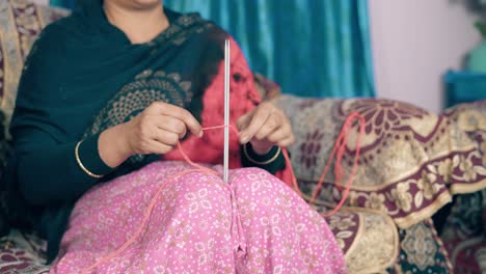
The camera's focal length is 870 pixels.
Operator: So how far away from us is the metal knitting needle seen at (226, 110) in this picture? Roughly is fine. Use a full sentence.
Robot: The camera sees the metal knitting needle seen at (226, 110) at a depth of 1.5 m.
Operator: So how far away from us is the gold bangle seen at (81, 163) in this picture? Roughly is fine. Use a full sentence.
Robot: The camera sees the gold bangle seen at (81, 163) at a depth of 1.7 m.
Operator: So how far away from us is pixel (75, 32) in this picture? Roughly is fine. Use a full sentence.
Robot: The camera sees pixel (75, 32) at a depth of 2.0 m.
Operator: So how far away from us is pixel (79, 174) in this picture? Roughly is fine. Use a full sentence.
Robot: The camera sees pixel (79, 174) at a depth of 1.7 m.
